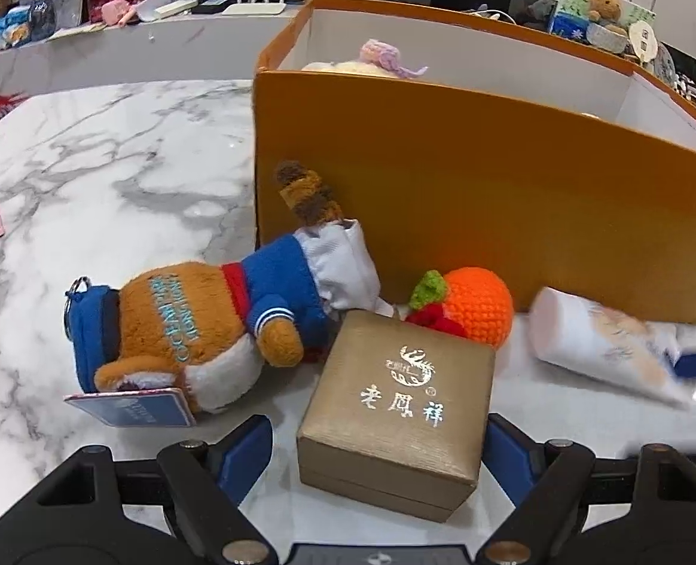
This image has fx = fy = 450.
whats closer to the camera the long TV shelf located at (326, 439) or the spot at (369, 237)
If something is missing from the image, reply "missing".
missing

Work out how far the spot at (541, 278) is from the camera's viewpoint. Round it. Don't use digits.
Eight inches

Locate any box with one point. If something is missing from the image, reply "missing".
(398, 414)

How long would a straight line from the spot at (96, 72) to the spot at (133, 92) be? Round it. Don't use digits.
Forty-eight inches

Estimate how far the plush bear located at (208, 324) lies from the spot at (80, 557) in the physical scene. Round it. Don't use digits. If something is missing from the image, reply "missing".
Four inches

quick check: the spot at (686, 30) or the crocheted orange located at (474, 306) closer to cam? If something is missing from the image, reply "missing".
The crocheted orange located at (474, 306)

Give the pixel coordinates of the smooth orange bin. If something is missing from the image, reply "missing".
(495, 204)

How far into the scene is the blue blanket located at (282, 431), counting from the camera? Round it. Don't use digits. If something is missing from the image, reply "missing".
missing

